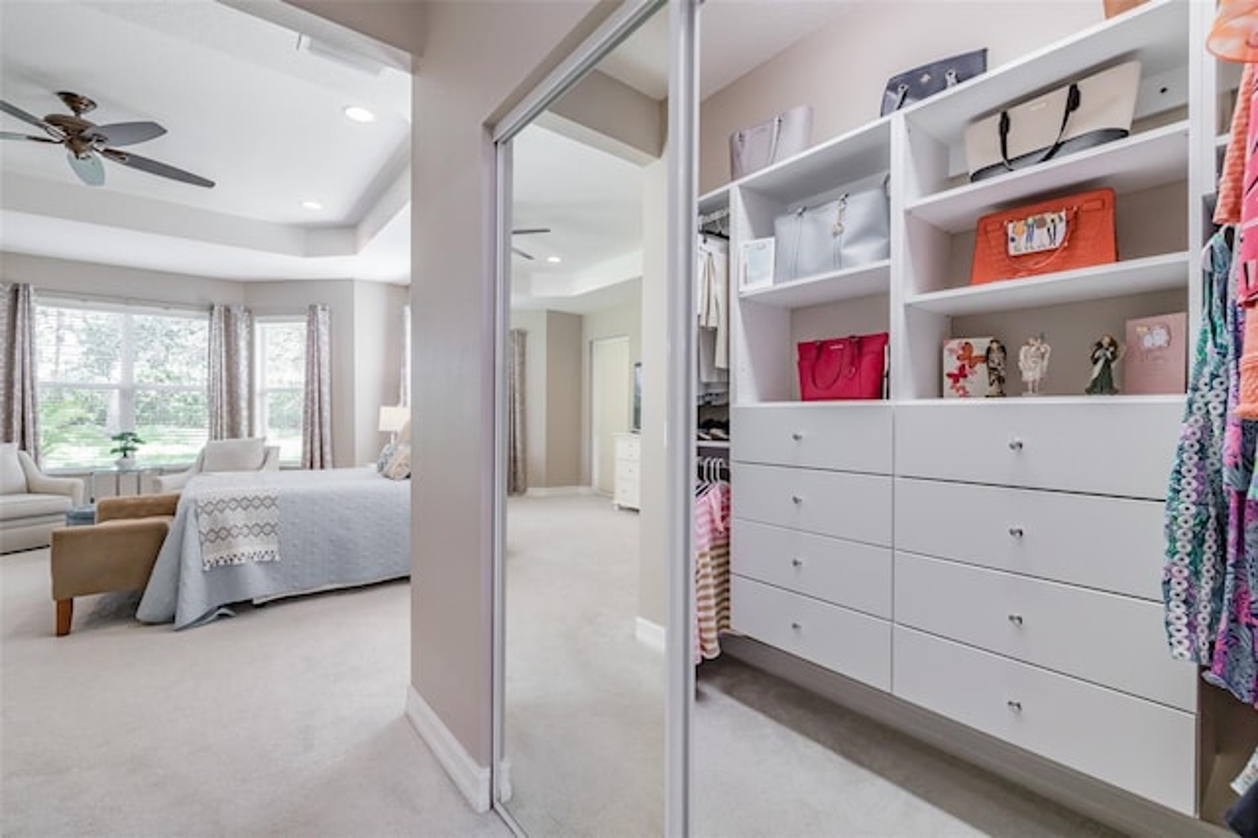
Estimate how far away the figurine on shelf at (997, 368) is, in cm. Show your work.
Opposite edges: (997, 338), (995, 397)
True span ≈ 16.9 cm
Apparent span = √((997 - 995)² + (397 - 338)²) = 59 px
Focal length ≈ 560 px
Depth = focal length · true span / apparent span = 560 · 16.9 / 59 = 160.4 cm
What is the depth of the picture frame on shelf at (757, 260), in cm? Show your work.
Opposite edges: (757, 238), (757, 289)
True span ≈ 15.8 cm
Apparent span = 289 - 238 = 51 px
Depth = focal length · true span / apparent span = 560 · 15.8 / 51 = 173.5 cm
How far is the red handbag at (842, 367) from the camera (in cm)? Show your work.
Opposite edges: (797, 366), (887, 366)
True span ≈ 28.1 cm
Apparent span = 887 - 797 = 90 px
Depth = focal length · true span / apparent span = 560 · 28.1 / 90 = 174.8 cm
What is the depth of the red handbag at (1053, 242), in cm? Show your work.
Opposite edges: (973, 250), (1116, 223)
True span ≈ 37.0 cm
Apparent span = √((1116 - 973)² + (250 - 223)²) = 146 px
Depth = focal length · true span / apparent span = 560 · 37.0 / 146 = 141.9 cm
